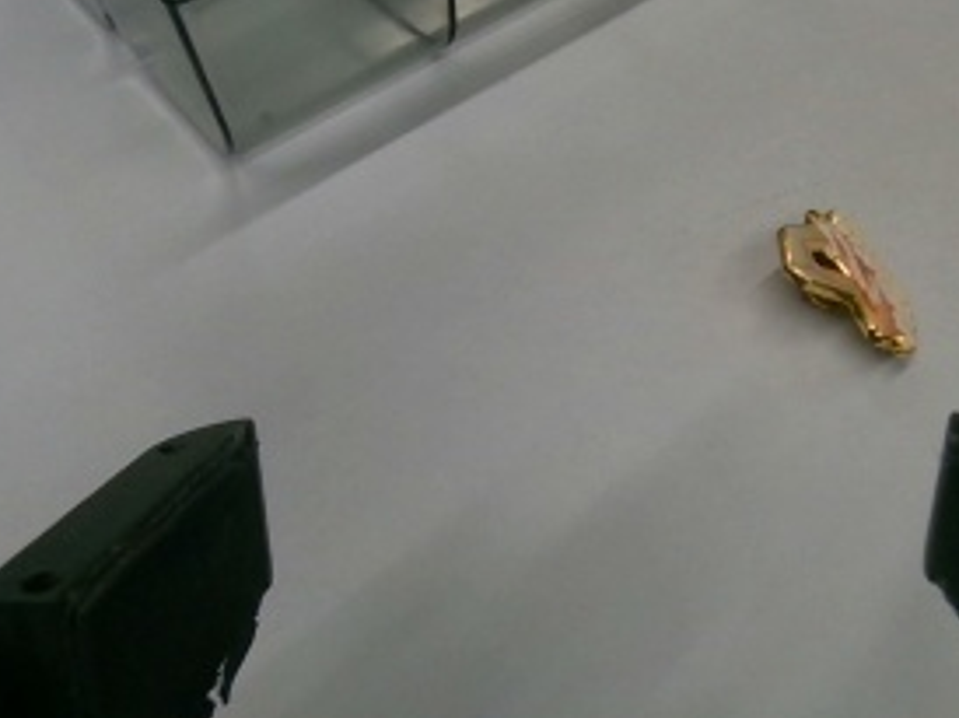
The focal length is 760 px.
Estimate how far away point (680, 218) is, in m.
0.17
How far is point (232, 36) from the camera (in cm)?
19.7
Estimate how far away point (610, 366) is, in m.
0.15
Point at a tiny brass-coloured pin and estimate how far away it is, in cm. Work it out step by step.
Location: (831, 264)
Edges: (803, 226), (893, 352)
Size in the image = √((893 − 803)² + (352 − 226)²) = 155 px
True size ≈ 3.2 cm
Distance from the camera = focal length × true size ÷ size in the image = 760 × 3.2 ÷ 155 = 15.7 cm
